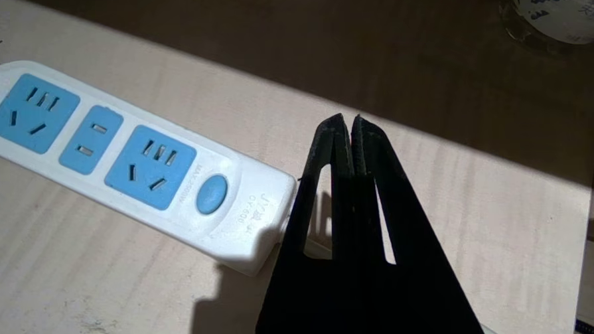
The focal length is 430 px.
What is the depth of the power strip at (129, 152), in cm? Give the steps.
Actual size ≈ 5.4 cm
Edge pixels: (105, 204), (149, 113)
Size in pixels = √((149 − 105)² + (204 − 113)²) = 101 px
Distance = focal length × actual size / size in pixels = 430 × 5.4 / 101 = 23.0 cm
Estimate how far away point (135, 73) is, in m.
0.268
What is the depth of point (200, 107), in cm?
26.2
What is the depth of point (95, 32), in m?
0.276
